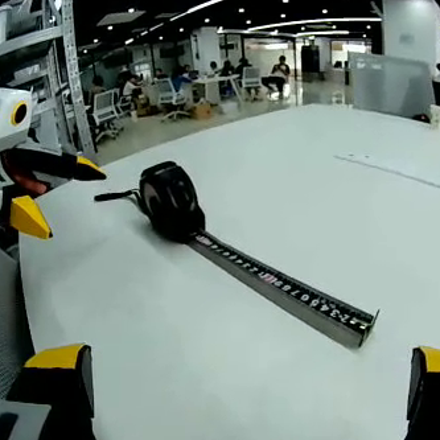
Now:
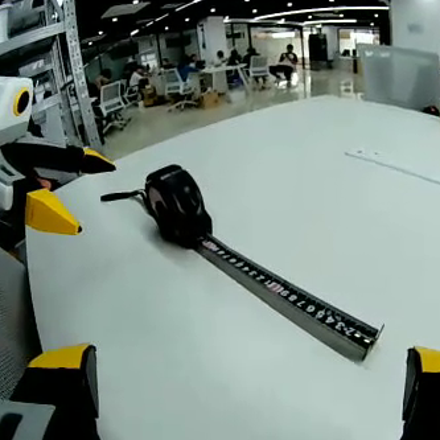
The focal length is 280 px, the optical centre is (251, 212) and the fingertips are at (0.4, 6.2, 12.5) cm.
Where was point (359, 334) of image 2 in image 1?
[354, 321]
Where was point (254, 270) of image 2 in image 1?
[247, 262]
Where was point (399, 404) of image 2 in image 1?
[404, 403]
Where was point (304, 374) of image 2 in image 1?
[299, 362]
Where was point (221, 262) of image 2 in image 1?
[214, 255]
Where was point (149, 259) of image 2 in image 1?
[142, 255]
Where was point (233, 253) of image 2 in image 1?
[226, 246]
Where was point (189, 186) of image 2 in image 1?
[183, 181]
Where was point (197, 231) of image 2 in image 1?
[190, 227]
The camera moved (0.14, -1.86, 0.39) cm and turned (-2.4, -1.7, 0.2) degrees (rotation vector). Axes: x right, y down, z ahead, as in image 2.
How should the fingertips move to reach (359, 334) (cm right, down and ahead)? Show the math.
In image 1: (354, 321)
Lens distortion: too large to triangulate
Estimated depth ≈ 18.9 cm
Right of the camera ≈ 8.3 cm
Down from the camera ≈ 9.4 cm
From the fingertips = (right, down, depth) - fingertips = (8.3, 9.4, 18.9) - (0.4, 6.2, 12.5) = (7.9, 3.2, 6.4) cm
Would closing now pinch that exact spot? no
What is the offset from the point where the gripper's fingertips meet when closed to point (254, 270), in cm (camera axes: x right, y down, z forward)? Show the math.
In image 1: (247, 262)
Lens distortion: small
Without the rotation = (247, 262) rotated by (2.4, 1.7, -0.2) degrees = (255, 250)
Disparity in y = 250 - 270 = -20 px
Pixels from centre = 250 - 212 = 38 px
Depth = (focal length * move down - pixels from centre * move ahead) / disparity = (280 * (-1.86) - 38 * 0.39) / (-20) = (-520.8 - 14.82) / (-20) = -535.62 / (-20) = 26.8 cm
Right of the camera = (x - centre x) * depth / focal length = (254 - 251) * 26.8 / 280 = 0.3 cm
Down from the camera = (y - centre y) * depth / focal length = (270 - 212) * 26.8 / 280 = 5.6 cm
From the fingertips = (right, down, depth) - fingertips = (0.3, 5.6, 26.8) - (0.4, 6.2, 12.5) = (-0.1, -0.6, 14.3) cm
Would closing now pinch that exact spot? no
